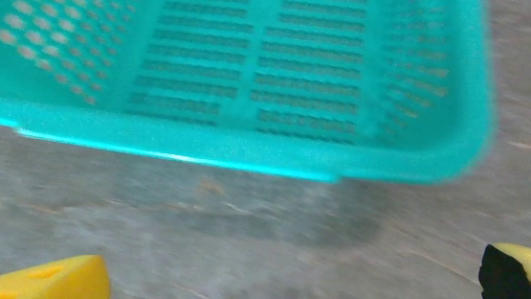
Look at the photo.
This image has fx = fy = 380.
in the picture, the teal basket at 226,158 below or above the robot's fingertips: above
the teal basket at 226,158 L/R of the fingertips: left
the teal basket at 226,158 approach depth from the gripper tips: 6.3 centimetres
